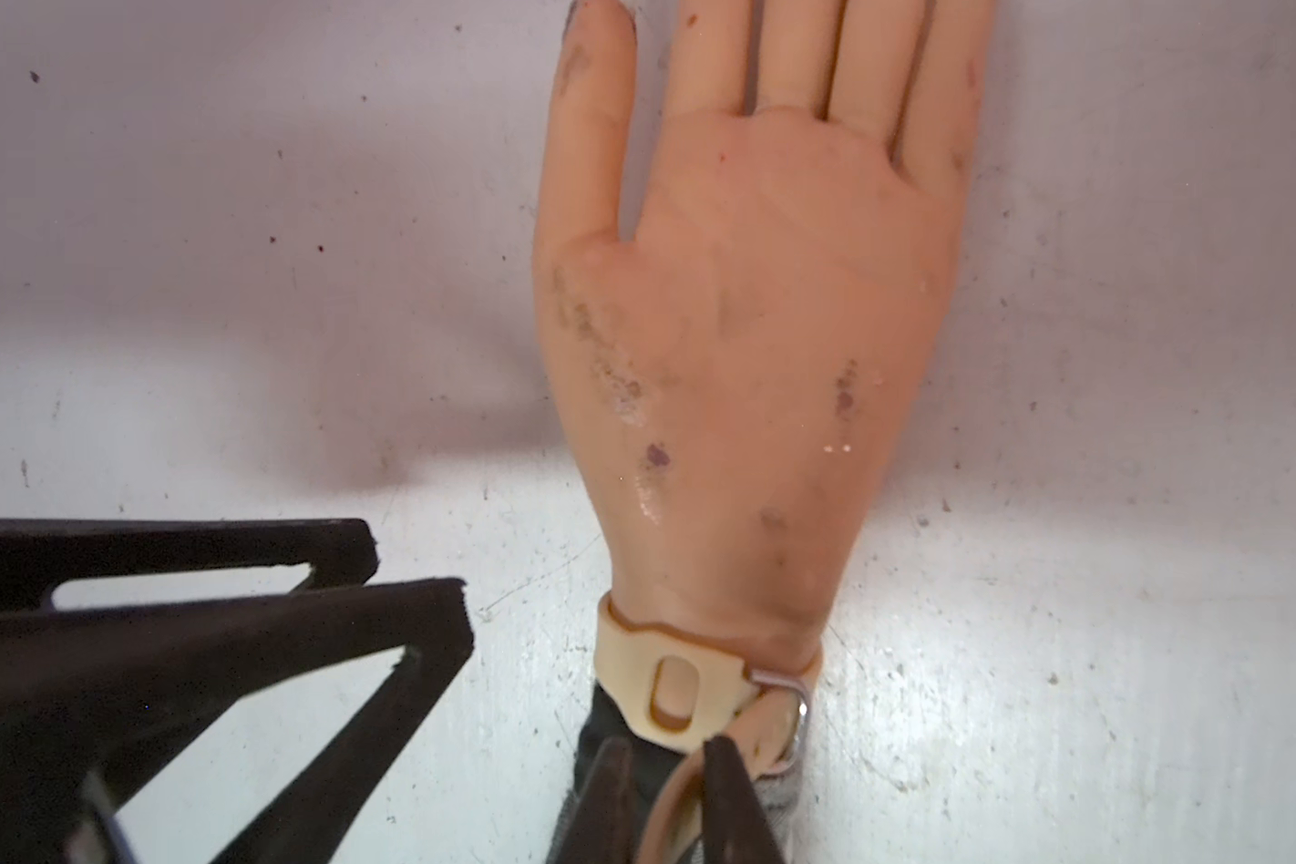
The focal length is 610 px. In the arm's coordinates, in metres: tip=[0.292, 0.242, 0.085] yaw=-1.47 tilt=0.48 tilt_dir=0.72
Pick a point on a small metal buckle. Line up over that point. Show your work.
Small metal buckle: pixel (770, 680)
Spot straight below the gripper: (731, 681)
Gap right in the image ~ 0.008 m
Gap up in the image ~ -0.002 m
Image right, in the arm's axes = (cos(yaw), sin(yaw)) = (cos(-1.47), sin(-1.47)) = (0.101, -0.995)
Image up, in the arm's axes = (-sin(yaw), cos(yaw)) = (0.995, 0.101)
Move = gap right * image right + gap up * image up = 0.008 * (0.101, -0.995) + (-0.002) * (0.995, 0.101) = (-0.001, -0.008) m
Target = tip + move = (0.292, 0.242) + (-0.001, -0.008) = (0.291, 0.234) m
Length of the move = sqrt((-0.001)**2 + (-0.008)**2) = 0.008 m
Lined up before moving (within 0.02 m)? 0.008 < 0.02, so yes
